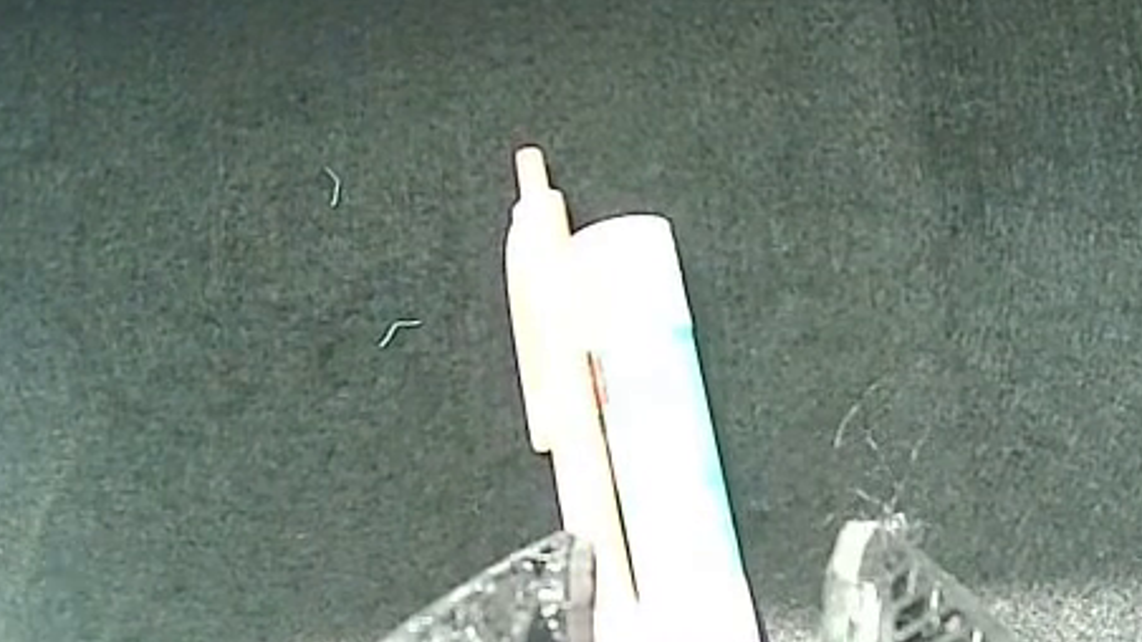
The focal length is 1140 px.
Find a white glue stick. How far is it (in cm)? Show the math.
Position in the image: (698, 617)
Endpoints: (610, 452), (711, 430)
Size in pixels = sqrt((711 - 610)^2 + (452 - 430)^2) = 103 px
Physical size: about 2.0 cm
Depth = focal length * physical size / size in pixels = 1140 * 2.0 / 103 = 22.1 cm
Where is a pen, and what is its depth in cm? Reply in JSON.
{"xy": [554, 365], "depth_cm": 22.6}
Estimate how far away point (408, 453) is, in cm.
22.7
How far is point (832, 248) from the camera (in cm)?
23.0
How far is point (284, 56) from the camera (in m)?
0.242
